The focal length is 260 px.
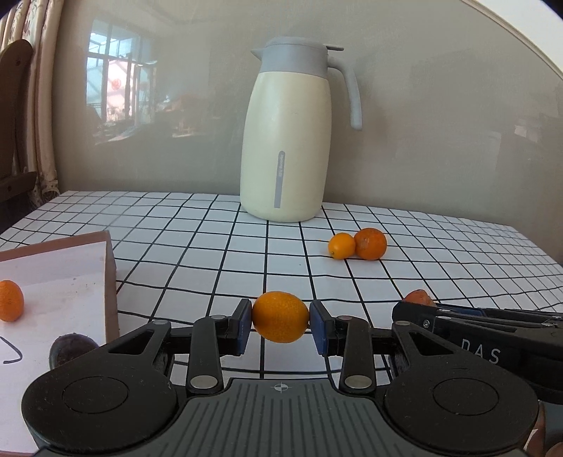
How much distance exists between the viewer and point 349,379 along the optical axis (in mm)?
62

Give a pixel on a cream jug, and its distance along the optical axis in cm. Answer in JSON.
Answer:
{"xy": [285, 140], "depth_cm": 33.0}

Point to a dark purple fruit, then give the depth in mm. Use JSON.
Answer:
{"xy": [71, 351], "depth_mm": 114}

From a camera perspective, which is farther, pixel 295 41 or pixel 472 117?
pixel 472 117

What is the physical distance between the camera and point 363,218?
1.426 feet

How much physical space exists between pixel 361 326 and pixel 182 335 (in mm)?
67

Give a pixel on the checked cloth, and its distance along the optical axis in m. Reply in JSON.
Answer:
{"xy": [210, 246], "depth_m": 0.309}

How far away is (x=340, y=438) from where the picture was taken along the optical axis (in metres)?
0.042

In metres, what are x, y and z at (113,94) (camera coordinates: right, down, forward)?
(-0.347, -0.307, 0.399)

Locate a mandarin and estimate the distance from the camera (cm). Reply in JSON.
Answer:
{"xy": [369, 243], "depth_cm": 29.9}

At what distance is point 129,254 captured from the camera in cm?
27.4

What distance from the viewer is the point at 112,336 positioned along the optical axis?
13.6 cm

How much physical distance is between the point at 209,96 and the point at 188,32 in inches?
5.91

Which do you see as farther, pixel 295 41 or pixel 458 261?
pixel 458 261

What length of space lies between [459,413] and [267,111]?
0.359 meters

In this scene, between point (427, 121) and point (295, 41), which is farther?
point (427, 121)

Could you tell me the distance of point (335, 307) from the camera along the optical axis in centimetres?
23.4

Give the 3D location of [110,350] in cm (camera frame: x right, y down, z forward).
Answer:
(-5.5, 3.5, 6.6)

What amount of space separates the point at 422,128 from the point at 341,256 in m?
0.362

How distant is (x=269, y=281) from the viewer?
0.262 metres

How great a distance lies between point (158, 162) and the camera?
0.472 metres

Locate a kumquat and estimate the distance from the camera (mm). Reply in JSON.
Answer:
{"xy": [280, 316], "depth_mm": 139}
